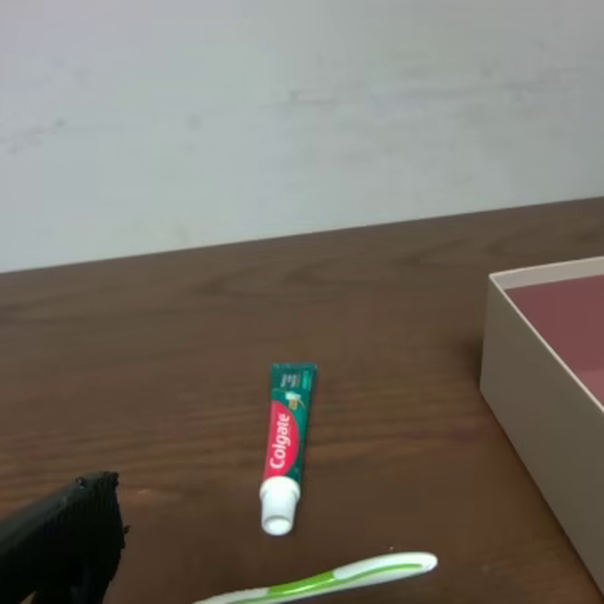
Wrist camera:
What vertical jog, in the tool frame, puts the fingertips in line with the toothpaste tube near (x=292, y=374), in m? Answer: Move the gripper 0.142 m down.
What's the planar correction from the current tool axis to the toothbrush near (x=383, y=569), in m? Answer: You'd move 0.007 m right and 0.155 m down.
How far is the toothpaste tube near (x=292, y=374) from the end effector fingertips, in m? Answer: My estimate: 0.294 m.
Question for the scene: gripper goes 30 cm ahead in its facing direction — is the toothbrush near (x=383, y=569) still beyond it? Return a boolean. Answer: false
